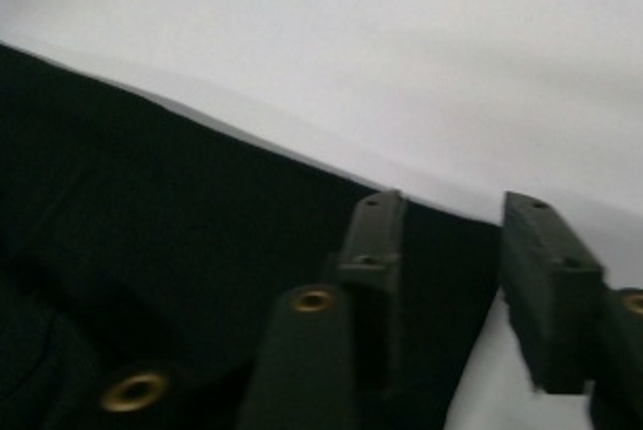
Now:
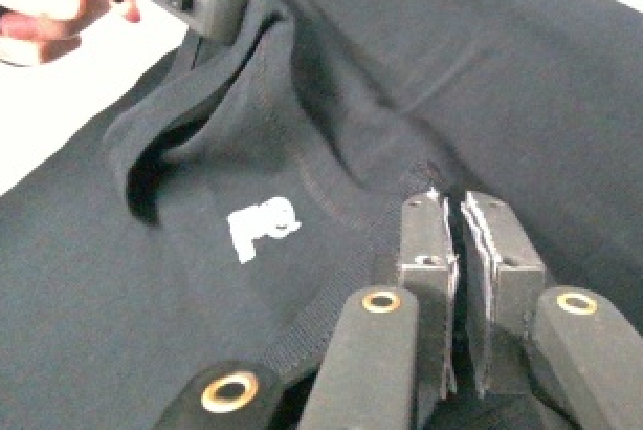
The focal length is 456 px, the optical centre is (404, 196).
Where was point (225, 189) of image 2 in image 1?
out of view
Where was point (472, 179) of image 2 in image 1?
[70, 304]
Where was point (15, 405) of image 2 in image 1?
out of view
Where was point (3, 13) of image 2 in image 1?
out of view
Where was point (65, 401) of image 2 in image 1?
out of view
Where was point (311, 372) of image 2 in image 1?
on the gripper
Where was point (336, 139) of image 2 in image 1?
out of view
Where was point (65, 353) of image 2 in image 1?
out of view
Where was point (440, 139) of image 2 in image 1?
[43, 273]
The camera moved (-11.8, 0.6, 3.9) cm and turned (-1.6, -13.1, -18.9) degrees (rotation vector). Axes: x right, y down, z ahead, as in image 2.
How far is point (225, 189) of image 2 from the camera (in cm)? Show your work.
In image 1: out of view, so can't triangulate
Depth by eye ≈ 18.9 cm
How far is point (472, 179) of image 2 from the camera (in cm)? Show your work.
In image 1: (70, 304)
Lens distortion: small
With the camera's turn undone = (70, 304) rotated by (1.6, 13.1, 18.9) degrees = (197, 195)
Disparity in x = 197 − 472 = -275 px
Pixels from centre = 197 − 404 = -207 px
Depth = (focal length × move right − pixels from centre × move ahead) / disparity = (456 × (-11.8) − (-207) × 3.9) / (-275) = (-5380.8 − (-807.3)) / (-275) = -4573.5 / (-275) = 16.6 cm
